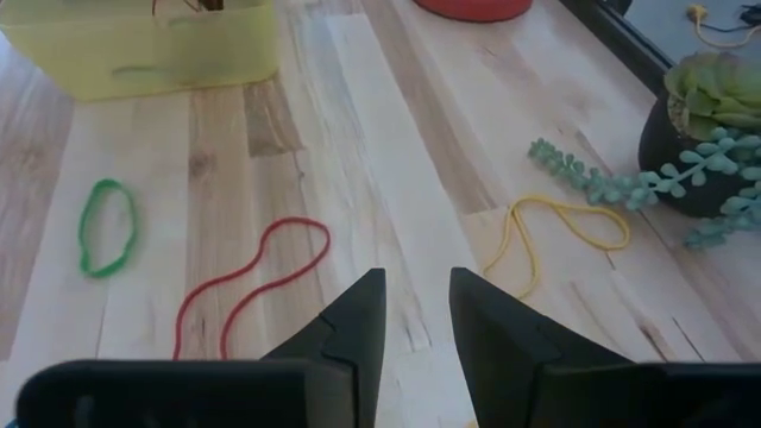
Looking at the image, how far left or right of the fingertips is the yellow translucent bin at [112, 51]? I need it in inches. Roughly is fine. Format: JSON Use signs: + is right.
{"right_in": -8}
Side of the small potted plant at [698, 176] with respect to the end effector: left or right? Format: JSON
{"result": "right"}
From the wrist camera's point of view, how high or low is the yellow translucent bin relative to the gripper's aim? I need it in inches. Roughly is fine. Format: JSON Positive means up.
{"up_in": 3}
